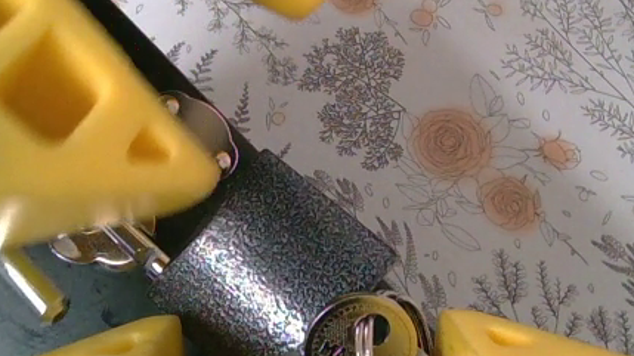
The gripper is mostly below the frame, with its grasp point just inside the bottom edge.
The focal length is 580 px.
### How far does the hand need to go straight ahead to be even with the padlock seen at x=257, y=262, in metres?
0.012 metres.

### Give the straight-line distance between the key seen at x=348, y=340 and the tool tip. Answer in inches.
0.3 inches.

